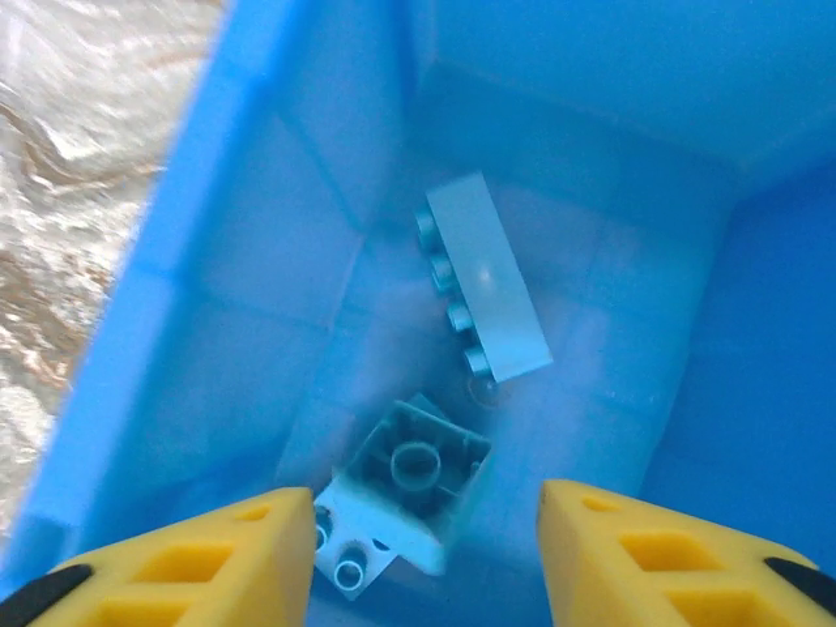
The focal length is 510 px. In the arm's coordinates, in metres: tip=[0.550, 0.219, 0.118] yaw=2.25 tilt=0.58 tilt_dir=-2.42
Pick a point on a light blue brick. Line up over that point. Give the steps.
Light blue brick: pixel (406, 490)
Going straight down, the gripper lands at: (430, 458)
Error right in the picture ≈ -0.008 m
Error up in the picture ≈ -0.009 m
Picture right, in the arm's axes = (cos(yaw), sin(yaw)) = (cos(2.25), sin(2.25)) = (-0.628, 0.778)
Picture up, in the arm's axes = (-sin(yaw), cos(yaw)) = (-0.778, -0.628)
Move = error right × picture right + error up × picture up = -0.008 × (-0.628, 0.778) + (-0.009) × (-0.778, -0.628) = (0.012, -0.001) m
Target = tip + move = (0.550, 0.219) + (0.012, -0.001) = (0.562, 0.218) m
Distance to move = √(0.012² + (-0.001)²) = 0.012 m
Lined up before moving (within 0.02 m)? 0.012 < 0.02, so yes
